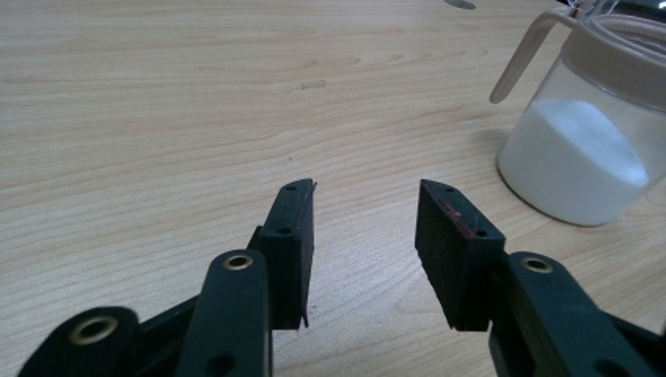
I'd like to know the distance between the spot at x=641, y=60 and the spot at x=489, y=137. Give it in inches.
4 in.

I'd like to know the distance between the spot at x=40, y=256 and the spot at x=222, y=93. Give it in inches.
6 in.

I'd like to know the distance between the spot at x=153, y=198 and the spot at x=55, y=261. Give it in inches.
2 in.

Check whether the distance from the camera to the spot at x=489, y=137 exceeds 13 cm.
Yes.

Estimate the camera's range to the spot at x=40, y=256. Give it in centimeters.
14 cm.

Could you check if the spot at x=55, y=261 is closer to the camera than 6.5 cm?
No.

